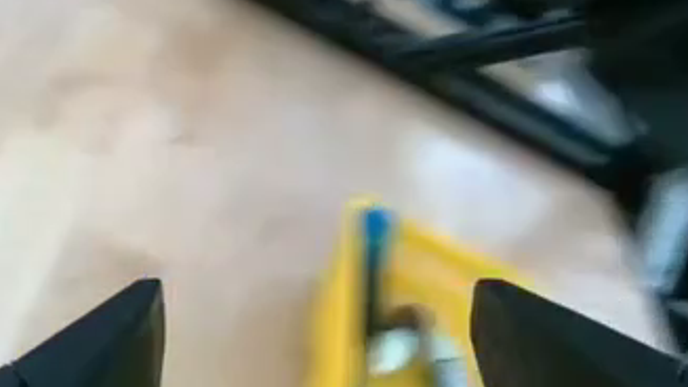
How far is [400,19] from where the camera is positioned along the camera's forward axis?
610 mm

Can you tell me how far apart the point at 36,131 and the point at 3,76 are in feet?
0.132

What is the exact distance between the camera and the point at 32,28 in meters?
0.376

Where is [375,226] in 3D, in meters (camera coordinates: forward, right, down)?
(0.332, 0.014, 0.016)

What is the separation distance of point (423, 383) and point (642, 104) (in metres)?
0.212

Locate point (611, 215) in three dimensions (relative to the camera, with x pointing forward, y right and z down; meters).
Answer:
(0.629, 0.230, 0.019)

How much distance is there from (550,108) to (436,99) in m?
0.140

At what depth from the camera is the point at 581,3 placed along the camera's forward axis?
0.618 feet

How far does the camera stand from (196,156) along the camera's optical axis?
384mm

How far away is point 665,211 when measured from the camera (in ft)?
1.951

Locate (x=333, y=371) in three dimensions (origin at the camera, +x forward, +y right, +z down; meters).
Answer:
(0.281, -0.005, 0.072)

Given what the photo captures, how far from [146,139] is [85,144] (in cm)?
3.7

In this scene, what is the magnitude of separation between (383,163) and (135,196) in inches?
7.94

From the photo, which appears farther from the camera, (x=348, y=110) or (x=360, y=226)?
(x=348, y=110)

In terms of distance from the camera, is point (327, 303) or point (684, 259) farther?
point (684, 259)

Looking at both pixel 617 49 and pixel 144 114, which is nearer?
pixel 617 49

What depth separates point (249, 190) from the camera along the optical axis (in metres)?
0.390

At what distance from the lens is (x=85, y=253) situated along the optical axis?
0.981 ft

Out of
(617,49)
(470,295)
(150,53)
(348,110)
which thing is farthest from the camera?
(348,110)

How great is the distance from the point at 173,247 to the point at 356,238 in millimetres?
90

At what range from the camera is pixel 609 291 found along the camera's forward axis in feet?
1.768

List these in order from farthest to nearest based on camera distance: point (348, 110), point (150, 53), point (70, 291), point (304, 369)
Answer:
point (348, 110)
point (150, 53)
point (304, 369)
point (70, 291)

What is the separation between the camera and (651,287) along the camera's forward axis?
0.580 m
